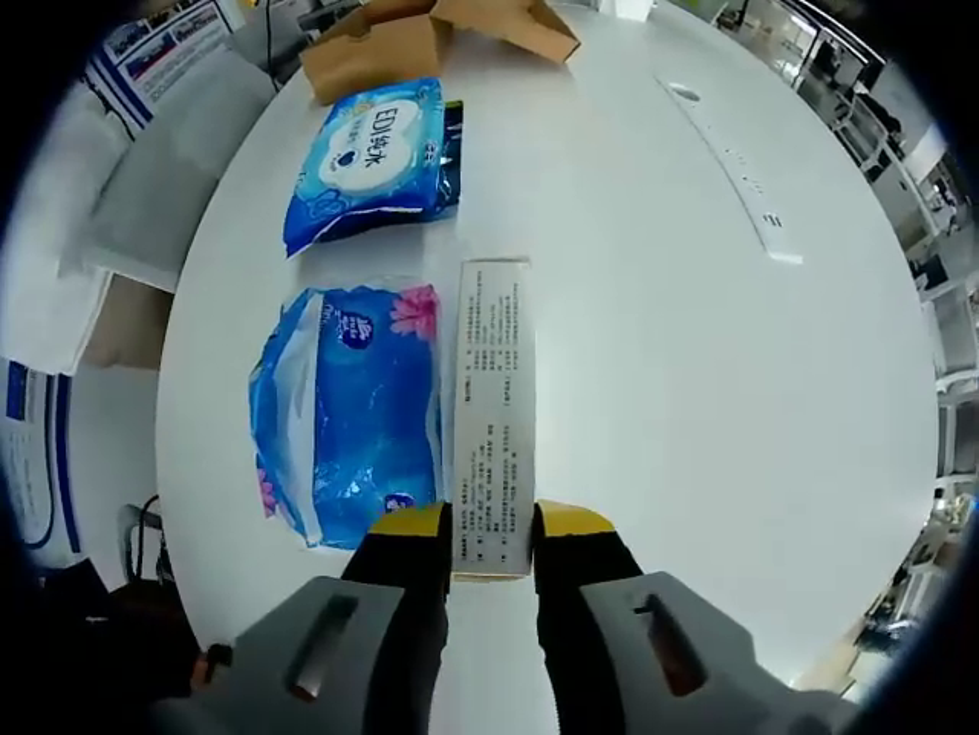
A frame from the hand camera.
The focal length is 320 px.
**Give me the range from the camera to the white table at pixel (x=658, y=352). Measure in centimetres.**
about 16.9 cm

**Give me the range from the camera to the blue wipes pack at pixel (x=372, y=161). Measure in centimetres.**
about 17.6 cm

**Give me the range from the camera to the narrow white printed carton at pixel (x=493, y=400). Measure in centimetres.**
about 10.3 cm

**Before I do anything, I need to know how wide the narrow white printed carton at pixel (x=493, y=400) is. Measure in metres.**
about 0.025 m

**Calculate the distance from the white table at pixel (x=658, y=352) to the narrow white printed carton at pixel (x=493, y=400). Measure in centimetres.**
about 11.8 cm

